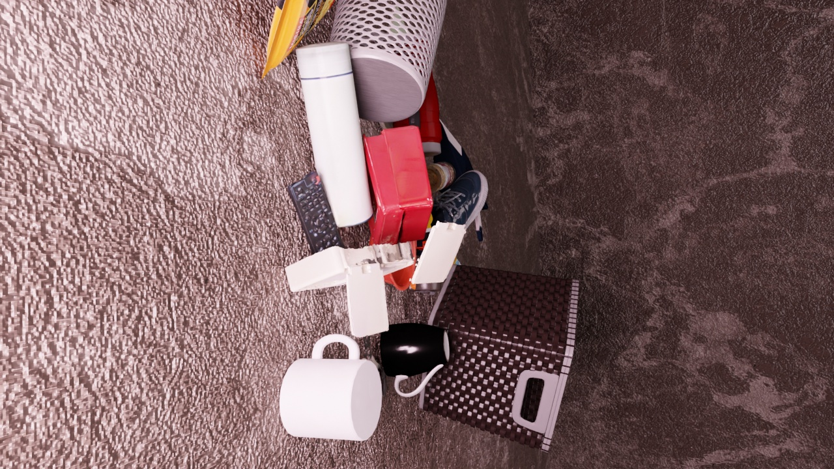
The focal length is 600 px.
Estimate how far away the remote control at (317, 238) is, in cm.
76.6
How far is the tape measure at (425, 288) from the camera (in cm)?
111.5
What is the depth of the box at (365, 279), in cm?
70.0
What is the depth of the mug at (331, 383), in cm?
71.4
